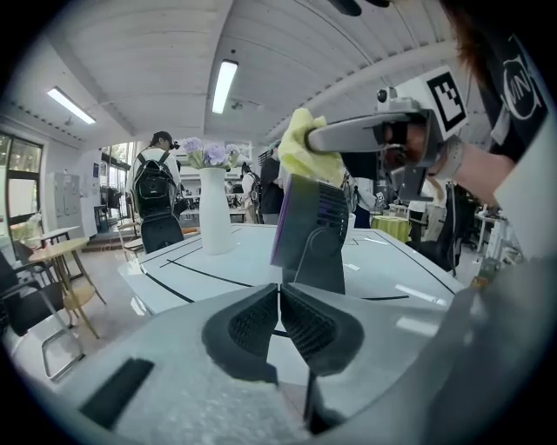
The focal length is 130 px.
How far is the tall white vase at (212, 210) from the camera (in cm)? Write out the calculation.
Physical span ≈ 8.0 cm
Edge pixels: (199, 212), (228, 209)
Apparent span = √((228 − 199)² + (212 − 209)²) = 29 px
Depth = focal length × physical span / apparent span = 130 × 8.0 / 29 = 35.9 cm
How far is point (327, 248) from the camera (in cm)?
13.2
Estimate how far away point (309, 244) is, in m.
0.135
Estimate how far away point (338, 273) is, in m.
0.139
